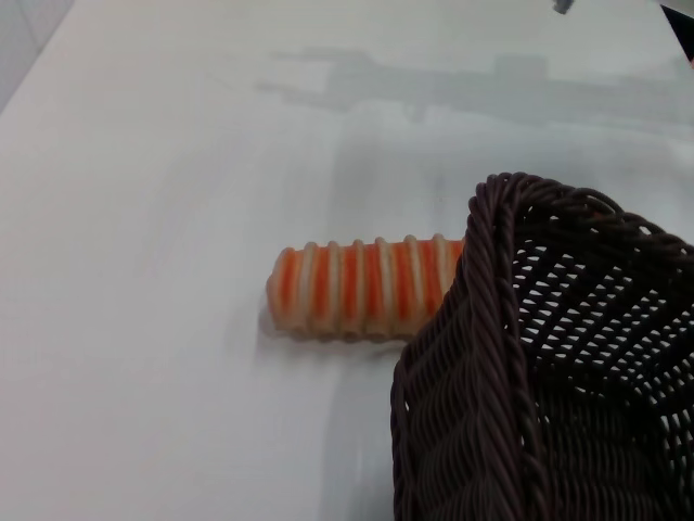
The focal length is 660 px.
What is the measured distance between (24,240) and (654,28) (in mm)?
637

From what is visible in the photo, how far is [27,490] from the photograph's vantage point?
1.193 ft

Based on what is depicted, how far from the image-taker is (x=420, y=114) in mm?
595

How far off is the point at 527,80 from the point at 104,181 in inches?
15.54

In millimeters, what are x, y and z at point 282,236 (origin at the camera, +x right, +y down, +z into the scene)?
(-43, -20, 492)

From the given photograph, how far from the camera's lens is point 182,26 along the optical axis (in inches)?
26.91

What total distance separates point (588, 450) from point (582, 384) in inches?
1.58

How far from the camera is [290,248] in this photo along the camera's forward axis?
0.445m

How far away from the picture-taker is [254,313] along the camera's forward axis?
1.458ft

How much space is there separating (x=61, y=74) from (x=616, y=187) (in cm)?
50.6

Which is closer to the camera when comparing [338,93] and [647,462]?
[647,462]

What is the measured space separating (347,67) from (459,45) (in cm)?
12.0

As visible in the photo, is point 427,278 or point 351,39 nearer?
point 427,278

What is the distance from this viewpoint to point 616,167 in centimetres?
55.3

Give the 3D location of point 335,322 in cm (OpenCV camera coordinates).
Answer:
(-0.3, 3.7, 41.5)

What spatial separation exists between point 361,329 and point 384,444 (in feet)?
0.241

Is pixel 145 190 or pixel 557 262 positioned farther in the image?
pixel 145 190

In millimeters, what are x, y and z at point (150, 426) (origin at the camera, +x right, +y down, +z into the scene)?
(-111, 95, 389)

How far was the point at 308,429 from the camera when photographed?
1.278 feet

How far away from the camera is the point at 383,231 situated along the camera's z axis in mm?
499

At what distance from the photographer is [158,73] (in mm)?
628
